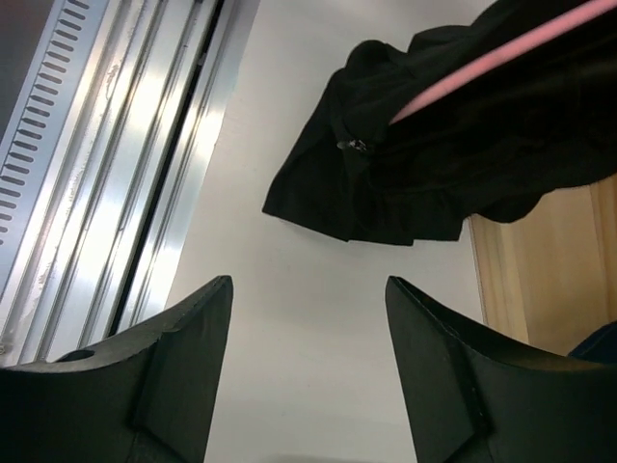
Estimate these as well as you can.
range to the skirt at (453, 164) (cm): 20.3
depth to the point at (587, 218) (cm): 54.4
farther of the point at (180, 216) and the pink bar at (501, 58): point at (180, 216)
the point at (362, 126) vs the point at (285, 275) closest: point at (362, 126)
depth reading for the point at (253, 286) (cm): 40.1
